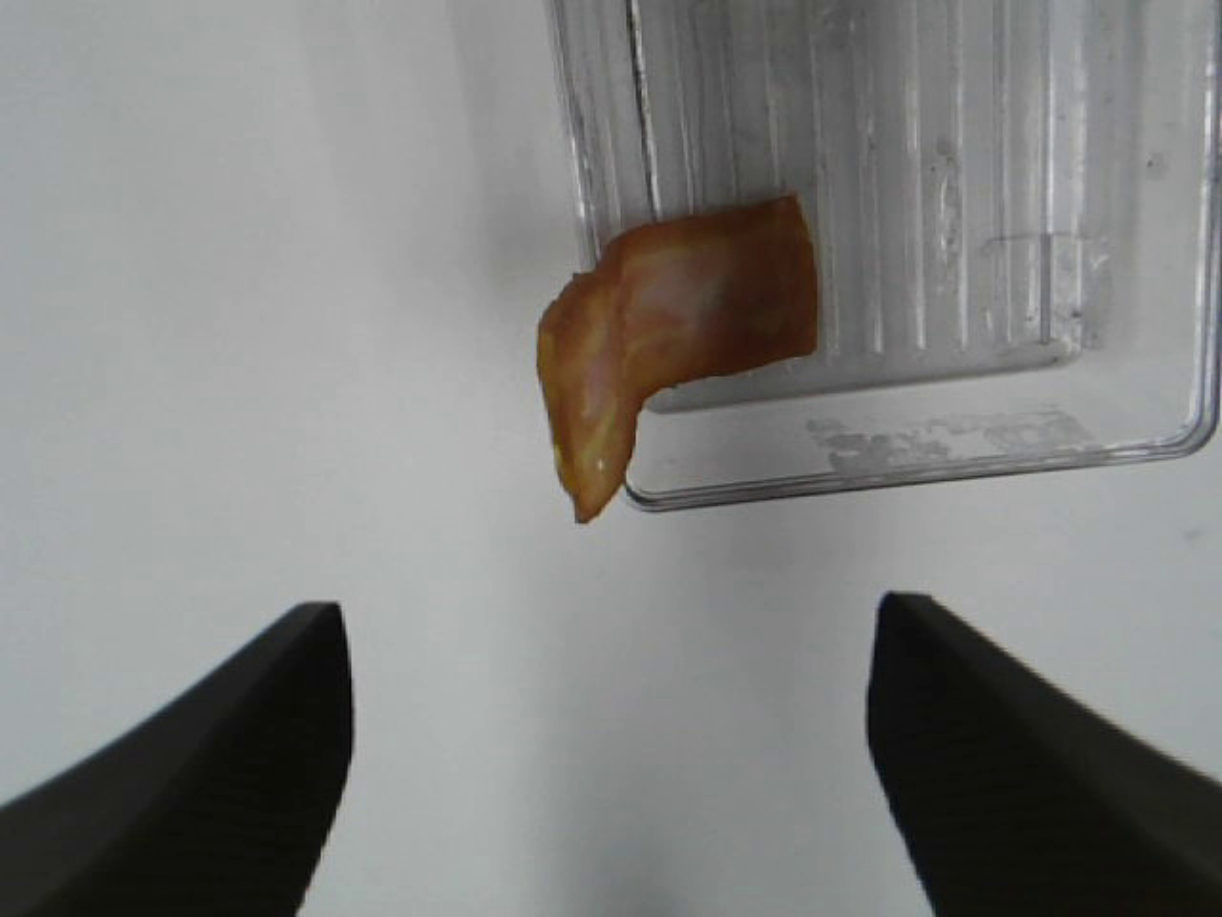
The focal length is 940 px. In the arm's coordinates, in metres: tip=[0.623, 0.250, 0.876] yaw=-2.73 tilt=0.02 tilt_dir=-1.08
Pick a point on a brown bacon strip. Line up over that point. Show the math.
Brown bacon strip: at (669, 335)
Going straight down, the gripper lands at: (602, 472)
Gap right in the picture ≈ 0.018 m
Gap up in the picture ≈ 0.009 m
Picture right, in the arm's axes = (cos(yaw), sin(yaw)) = (cos(-2.73), sin(-2.73)) = (-0.916, -0.400)
Picture up, in the arm's axes = (-sin(yaw), cos(yaw)) = (0.400, -0.916)
Move = gap right × picture right + gap up × picture up = 0.018 × (-0.916, -0.400) + 0.009 × (0.400, -0.916) = (-0.013, -0.015) m
Target = tip + move = (0.623, 0.250) + (-0.013, -0.015) = (0.610, 0.235) m
Distance to move = √((-0.013)² + (-0.015)²) = 0.01985 m
Lined up already (within 0.02 m)? 0.01985 < 0.02, so yes
